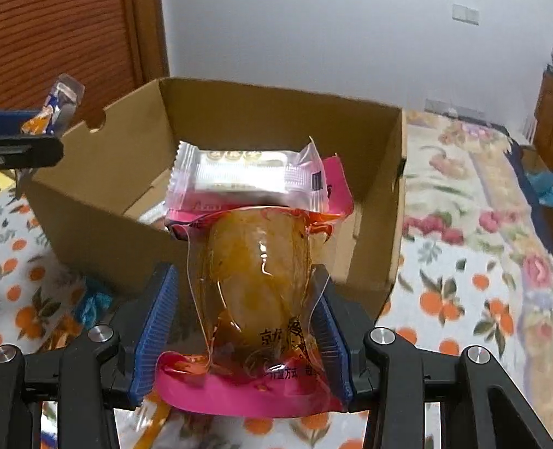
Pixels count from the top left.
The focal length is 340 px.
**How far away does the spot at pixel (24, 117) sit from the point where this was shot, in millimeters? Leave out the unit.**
177

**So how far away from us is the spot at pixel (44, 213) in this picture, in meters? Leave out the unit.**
0.242

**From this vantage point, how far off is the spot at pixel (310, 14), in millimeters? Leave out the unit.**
1691

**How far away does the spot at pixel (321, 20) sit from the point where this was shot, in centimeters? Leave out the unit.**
169.4

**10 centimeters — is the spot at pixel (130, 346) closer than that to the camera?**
yes

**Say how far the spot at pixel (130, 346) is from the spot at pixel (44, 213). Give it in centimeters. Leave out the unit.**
24.0

